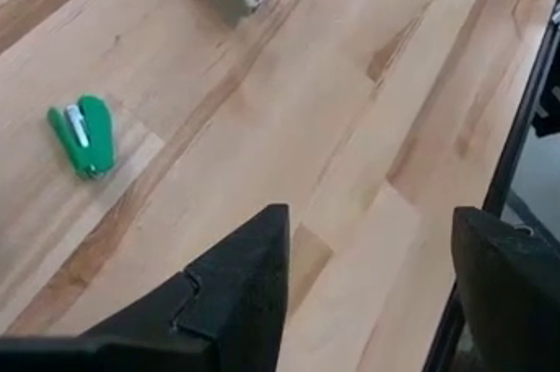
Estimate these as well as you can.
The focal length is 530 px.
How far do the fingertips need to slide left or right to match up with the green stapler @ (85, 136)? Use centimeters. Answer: For the green stapler @ (85, 136): 12.8 centimeters to the left.
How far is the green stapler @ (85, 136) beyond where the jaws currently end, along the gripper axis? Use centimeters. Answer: 14.8 centimeters more.
